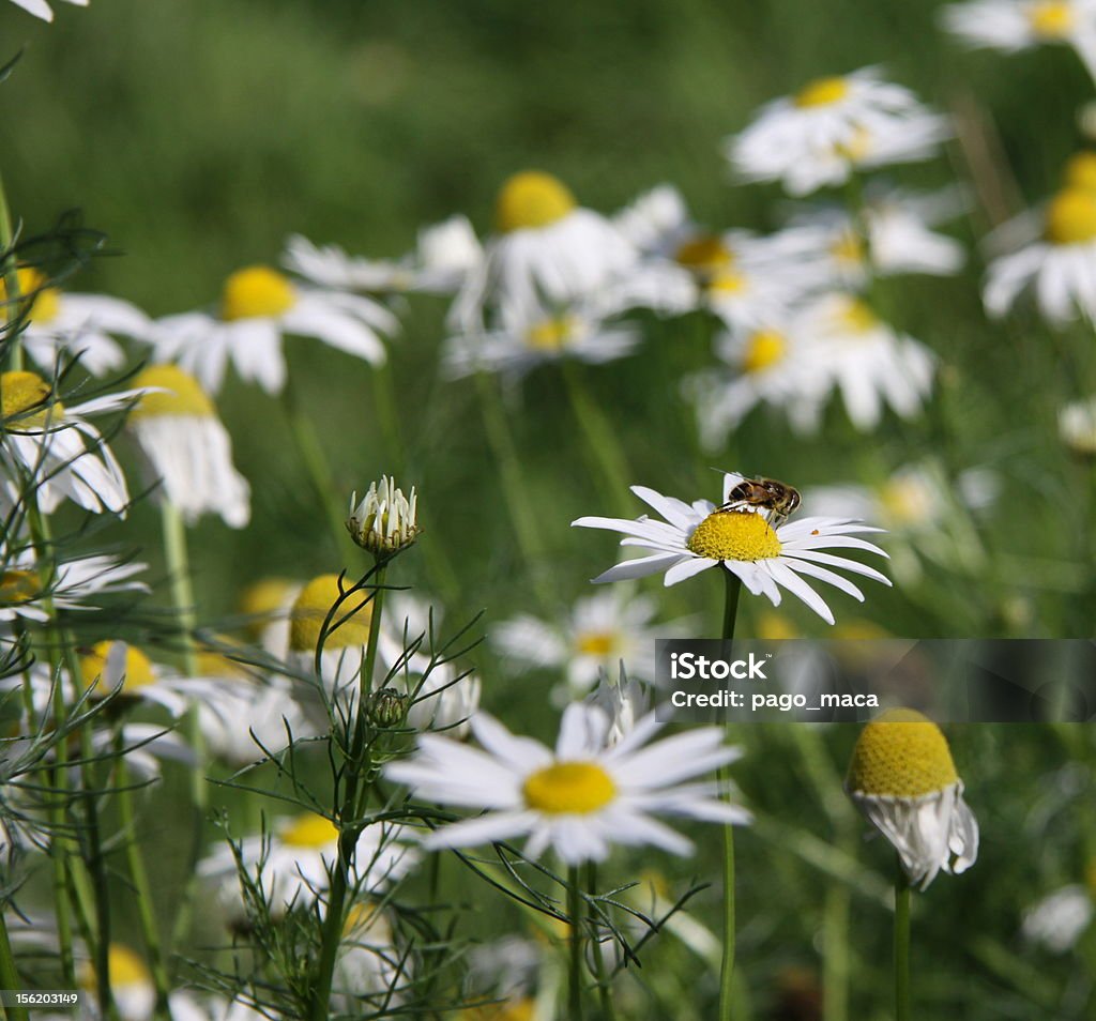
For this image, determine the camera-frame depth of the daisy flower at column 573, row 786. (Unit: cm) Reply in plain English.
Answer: The daisy flower at column 573, row 786 appears at a camera distance of 24 cm.
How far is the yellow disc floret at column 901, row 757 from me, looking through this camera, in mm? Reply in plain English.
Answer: In camera coordinates, the yellow disc floret at column 901, row 757 has a depth of 260 mm.
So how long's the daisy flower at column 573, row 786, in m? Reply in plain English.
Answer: The longest visible dimension of the daisy flower at column 573, row 786 is 0.04 m.
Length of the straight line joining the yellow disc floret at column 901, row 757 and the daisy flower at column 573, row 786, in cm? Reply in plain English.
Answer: The yellow disc floret at column 901, row 757 and the daisy flower at column 573, row 786 sit about 5 cm from each other.
